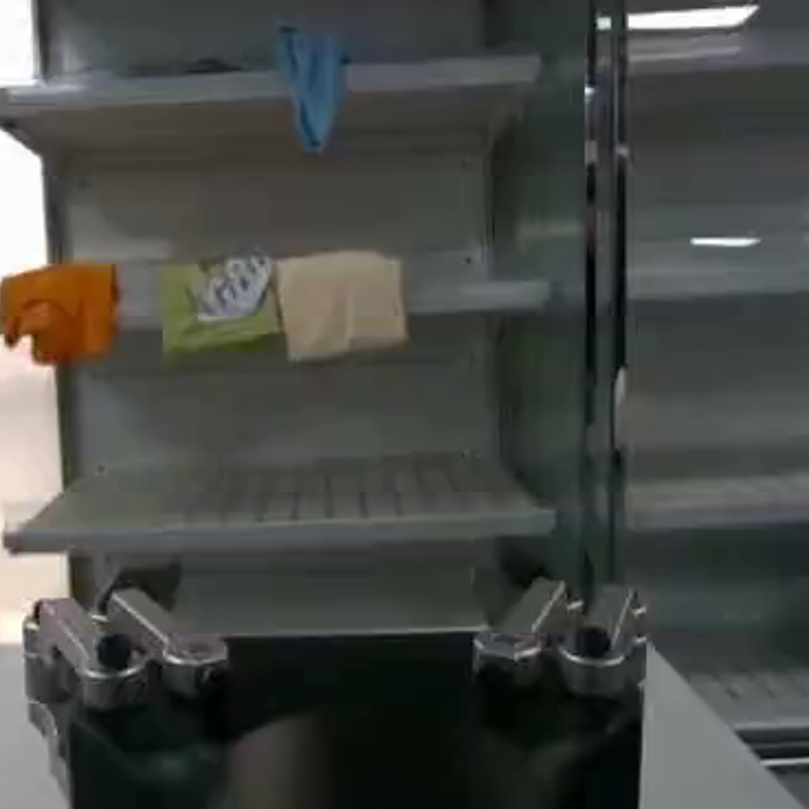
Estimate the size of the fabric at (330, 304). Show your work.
Real size ≈ 18.3 cm
Edges: (283, 311), (400, 294)
Size in pixels = √((400 - 283)² + (311 - 294)²) = 118 px
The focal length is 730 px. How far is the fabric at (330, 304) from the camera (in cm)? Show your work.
Depth = focal length × real size / size in pixels = 730 × 18.3 / 118 = 113.2 cm
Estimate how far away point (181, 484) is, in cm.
142.1
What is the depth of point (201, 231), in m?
1.511
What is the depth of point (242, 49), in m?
1.507
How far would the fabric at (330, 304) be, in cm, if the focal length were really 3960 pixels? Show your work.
Depth = focal length × real size / size in pixels = 3960 × 18.3 / 118 = 614.1 cm
